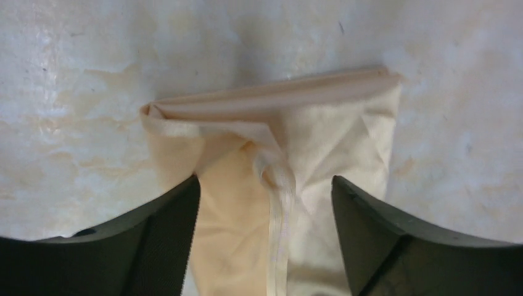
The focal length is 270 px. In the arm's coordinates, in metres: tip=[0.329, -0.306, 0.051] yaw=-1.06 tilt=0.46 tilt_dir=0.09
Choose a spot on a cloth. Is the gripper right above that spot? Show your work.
Cloth: pixel (266, 139)
Where the gripper would land: (260, 167)
Gap right in the picture ≈ 0.005 m
Gap up in the picture ≈ 0.017 m
Picture right, in the arm's axes = (cos(yaw), sin(yaw)) = (cos(-1.06), sin(-1.06)) = (0.489, -0.872)
Picture up, in the arm's axes = (-sin(yaw), cos(yaw)) = (0.872, 0.489)
Move = gap right × picture right + gap up × picture up = 0.005 × (0.489, -0.872) + 0.017 × (0.872, 0.489) = (0.017, 0.004) m
New position = tip + move = (0.329, -0.306) + (0.017, 0.004) = (0.346, -0.302) m
Distance to move = √(0.017² + 0.004²) = 0.017 m
Lined up (within 0.02 m)? 0.017 < 0.02, so yes
